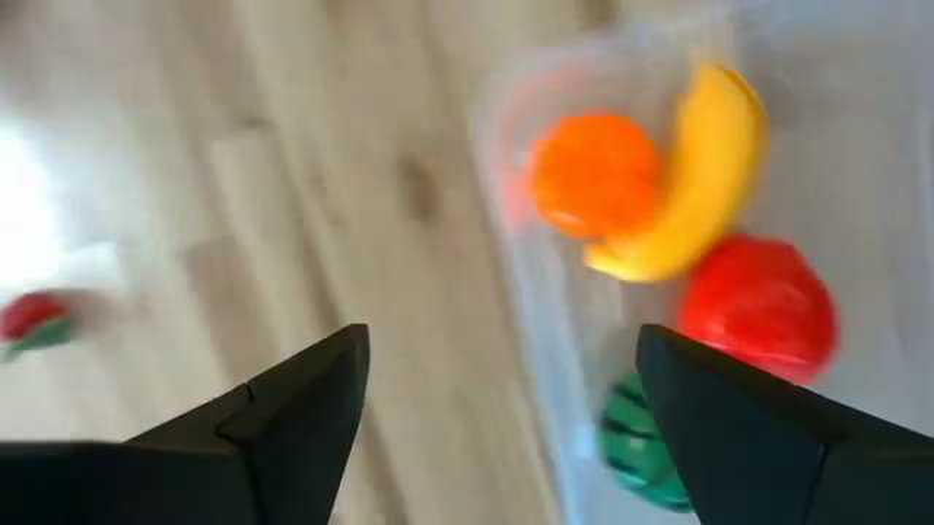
If a pan meant to centre the red fruit at (x=756, y=304) went the right way but far too far, which edge of the view would the red fruit at (x=756, y=304) drift toward, right or left?
left
To push the red fruit at (x=756, y=304) toward the orange fruit at (x=597, y=172), which side of the red fruit at (x=756, y=304) does my hand go on, left or right, from the camera's view?
right
Hooking the banana and towing it rightward across the picture would take it which way, toward the centre or away from the centre?
away from the centre
If this photo were printed on thin paper and viewed from the printed side, on which side would the banana be: right or left?
right
